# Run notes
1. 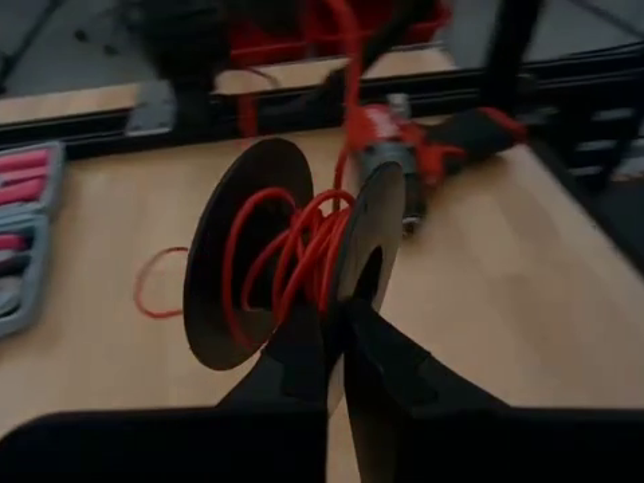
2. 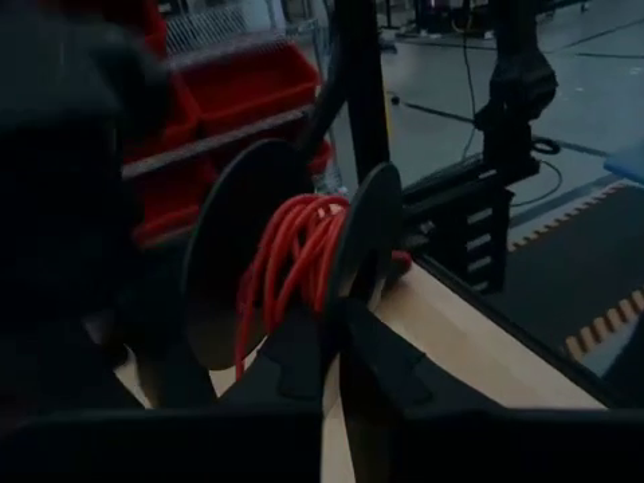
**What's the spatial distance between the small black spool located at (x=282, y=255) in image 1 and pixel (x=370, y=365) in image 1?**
49 millimetres.

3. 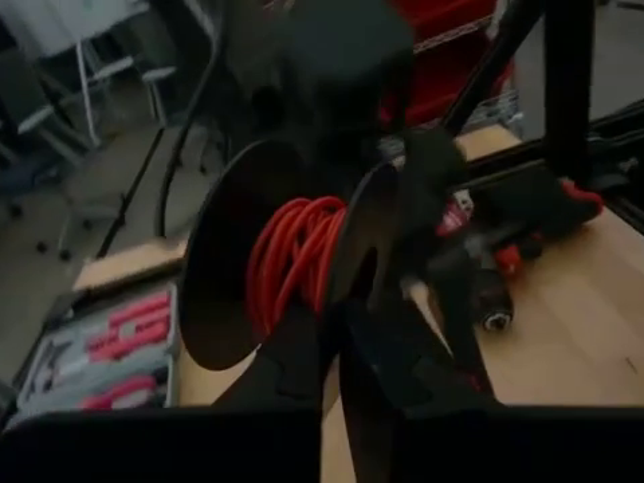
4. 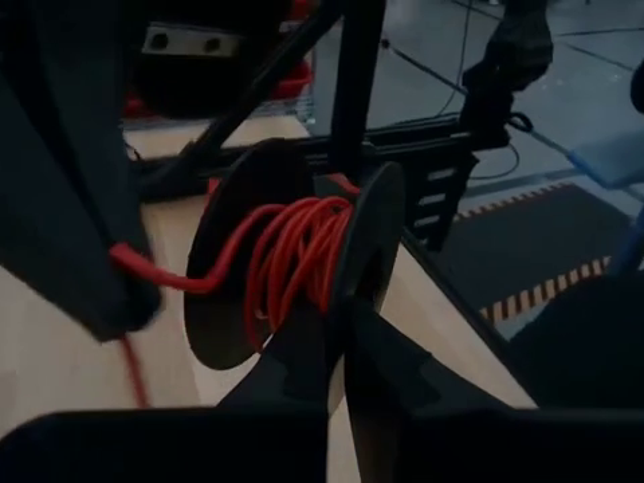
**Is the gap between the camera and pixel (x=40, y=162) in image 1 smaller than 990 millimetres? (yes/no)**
Yes.

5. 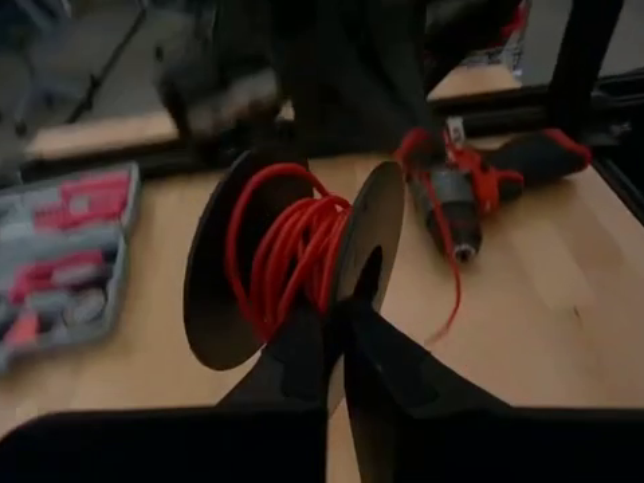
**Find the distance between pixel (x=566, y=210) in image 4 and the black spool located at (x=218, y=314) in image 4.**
2220 millimetres.

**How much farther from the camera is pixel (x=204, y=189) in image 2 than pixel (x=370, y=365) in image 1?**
1812 millimetres.

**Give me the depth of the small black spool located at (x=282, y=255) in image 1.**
117 millimetres.

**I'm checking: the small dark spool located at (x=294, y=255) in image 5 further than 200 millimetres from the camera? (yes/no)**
No.

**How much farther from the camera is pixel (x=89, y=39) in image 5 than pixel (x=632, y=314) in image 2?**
1947 millimetres.

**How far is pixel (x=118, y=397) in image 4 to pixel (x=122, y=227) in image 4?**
287 millimetres.

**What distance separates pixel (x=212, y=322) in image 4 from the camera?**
113 millimetres.

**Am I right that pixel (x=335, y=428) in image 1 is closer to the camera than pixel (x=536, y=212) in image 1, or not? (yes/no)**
Yes.

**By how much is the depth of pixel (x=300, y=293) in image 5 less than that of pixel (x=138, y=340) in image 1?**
221 millimetres.

